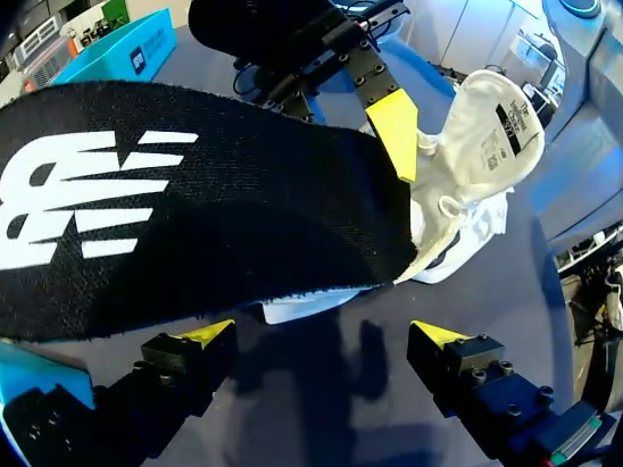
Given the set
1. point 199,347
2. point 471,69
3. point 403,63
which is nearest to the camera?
point 199,347

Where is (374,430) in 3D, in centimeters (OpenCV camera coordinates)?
(5.2, 17.1, 15.1)

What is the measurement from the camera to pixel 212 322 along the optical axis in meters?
0.187

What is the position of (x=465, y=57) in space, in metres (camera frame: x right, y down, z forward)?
(1.602, -1.891, 1.634)

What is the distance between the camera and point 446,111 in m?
0.334

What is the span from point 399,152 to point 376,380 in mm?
179

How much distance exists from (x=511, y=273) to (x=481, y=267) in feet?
0.178

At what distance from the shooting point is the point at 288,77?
12.8 cm

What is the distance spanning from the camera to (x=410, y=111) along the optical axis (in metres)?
0.091

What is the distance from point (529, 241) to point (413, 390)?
0.261 meters

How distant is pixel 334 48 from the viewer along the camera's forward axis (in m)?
0.102

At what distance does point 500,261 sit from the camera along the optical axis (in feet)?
0.724

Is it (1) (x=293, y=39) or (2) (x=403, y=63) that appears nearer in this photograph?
(1) (x=293, y=39)

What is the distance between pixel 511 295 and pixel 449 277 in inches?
3.87

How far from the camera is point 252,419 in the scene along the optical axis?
15.3 centimetres

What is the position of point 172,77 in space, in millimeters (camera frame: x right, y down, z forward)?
(-291, -317, 354)

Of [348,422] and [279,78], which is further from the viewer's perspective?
[348,422]

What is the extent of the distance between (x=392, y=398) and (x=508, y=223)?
0.868ft

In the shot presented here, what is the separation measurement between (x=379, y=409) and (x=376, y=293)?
0.353ft

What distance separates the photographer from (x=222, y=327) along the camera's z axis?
0.092 m

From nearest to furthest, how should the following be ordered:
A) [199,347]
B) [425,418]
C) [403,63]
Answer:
[199,347]
[425,418]
[403,63]

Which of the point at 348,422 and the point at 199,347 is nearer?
the point at 199,347

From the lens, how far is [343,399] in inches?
6.49
